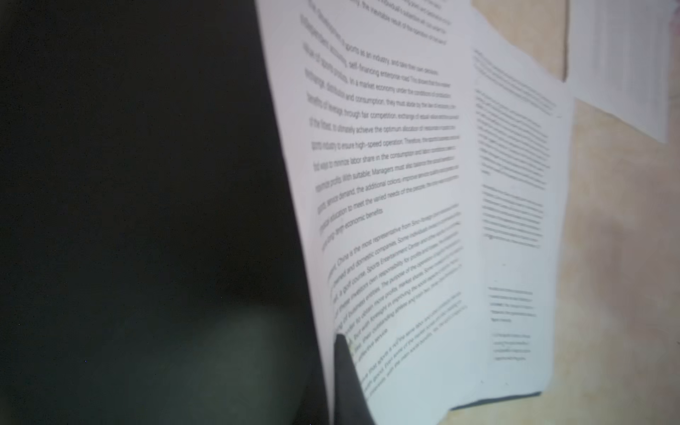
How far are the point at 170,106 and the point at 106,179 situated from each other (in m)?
0.045

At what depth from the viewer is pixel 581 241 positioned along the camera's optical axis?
0.934 ft

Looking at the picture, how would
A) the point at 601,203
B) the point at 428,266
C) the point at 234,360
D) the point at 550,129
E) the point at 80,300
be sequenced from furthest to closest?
the point at 601,203
the point at 550,129
the point at 428,266
the point at 234,360
the point at 80,300

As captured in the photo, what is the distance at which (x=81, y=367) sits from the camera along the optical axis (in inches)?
4.26

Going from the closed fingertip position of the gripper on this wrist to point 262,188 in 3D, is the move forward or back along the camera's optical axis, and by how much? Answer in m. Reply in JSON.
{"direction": "forward", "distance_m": 0.046}

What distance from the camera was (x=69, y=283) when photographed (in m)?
0.107

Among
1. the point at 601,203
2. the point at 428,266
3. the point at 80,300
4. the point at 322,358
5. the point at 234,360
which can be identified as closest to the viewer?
the point at 322,358

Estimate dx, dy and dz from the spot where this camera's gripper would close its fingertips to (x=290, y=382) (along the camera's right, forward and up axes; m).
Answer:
(-0.025, 0.052, -0.047)

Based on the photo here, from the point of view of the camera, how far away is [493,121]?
0.218 m

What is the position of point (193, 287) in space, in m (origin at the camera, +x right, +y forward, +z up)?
(-0.074, 0.126, -0.038)

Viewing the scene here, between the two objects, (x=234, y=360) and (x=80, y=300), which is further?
(x=234, y=360)

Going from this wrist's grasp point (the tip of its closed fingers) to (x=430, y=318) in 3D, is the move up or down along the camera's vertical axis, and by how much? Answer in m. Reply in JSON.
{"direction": "down", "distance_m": 0.027}

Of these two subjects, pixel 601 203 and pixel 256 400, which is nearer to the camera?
pixel 256 400

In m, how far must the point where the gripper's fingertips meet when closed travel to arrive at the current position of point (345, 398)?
0.032

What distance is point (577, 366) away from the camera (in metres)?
0.280

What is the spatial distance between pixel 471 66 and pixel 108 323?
296 mm

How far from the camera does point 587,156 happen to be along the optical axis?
292mm

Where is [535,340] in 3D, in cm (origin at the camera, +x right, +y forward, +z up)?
(20.7, 24.4, -12.5)

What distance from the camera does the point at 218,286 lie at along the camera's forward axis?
0.429ft

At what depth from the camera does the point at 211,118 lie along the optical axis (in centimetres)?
13.0

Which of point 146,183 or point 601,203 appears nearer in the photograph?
point 146,183

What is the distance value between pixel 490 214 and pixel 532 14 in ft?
0.694

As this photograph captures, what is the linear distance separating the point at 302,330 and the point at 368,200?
0.285 ft

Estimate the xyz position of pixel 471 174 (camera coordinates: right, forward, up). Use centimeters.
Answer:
(11.8, 20.4, 2.9)

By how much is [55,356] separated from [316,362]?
122 millimetres

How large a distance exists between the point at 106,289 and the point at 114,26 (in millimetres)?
118

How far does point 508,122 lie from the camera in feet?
0.748
